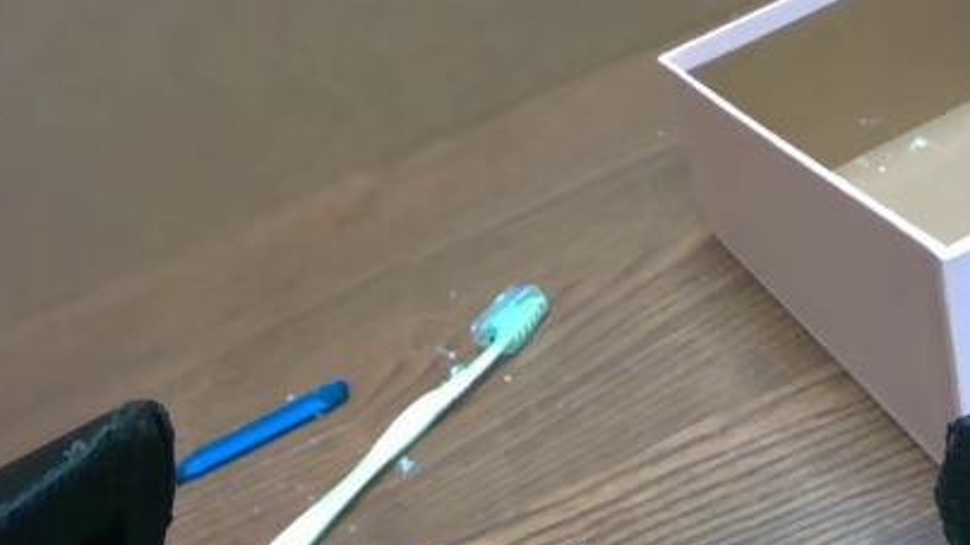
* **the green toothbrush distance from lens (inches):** 15.2
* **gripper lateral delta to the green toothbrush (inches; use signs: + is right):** -1.1
